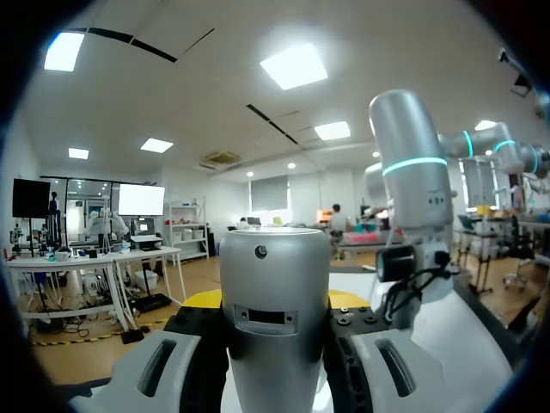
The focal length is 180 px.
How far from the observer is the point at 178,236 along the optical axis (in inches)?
157.51

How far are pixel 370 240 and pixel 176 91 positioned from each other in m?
2.87

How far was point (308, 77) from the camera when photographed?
1642 millimetres

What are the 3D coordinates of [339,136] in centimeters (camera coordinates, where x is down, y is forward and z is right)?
(-154.5, 331.6, 122.4)

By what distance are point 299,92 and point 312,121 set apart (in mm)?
847

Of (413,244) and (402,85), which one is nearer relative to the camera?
(413,244)

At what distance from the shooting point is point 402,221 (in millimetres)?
176

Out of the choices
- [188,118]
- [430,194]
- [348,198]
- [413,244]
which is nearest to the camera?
[430,194]

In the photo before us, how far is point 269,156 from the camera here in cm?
444.2

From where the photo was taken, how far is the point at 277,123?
2.87 metres

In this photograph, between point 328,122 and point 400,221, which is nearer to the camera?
point 400,221

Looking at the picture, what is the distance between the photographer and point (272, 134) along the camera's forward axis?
3.29m

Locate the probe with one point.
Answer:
(275, 319)

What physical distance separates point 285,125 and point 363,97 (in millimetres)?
1440

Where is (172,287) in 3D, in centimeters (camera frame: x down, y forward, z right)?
(118.4, 234.0, -168.9)

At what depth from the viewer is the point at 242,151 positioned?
4026 millimetres

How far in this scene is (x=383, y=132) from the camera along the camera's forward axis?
0.615 feet

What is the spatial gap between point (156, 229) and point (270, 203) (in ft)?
11.29
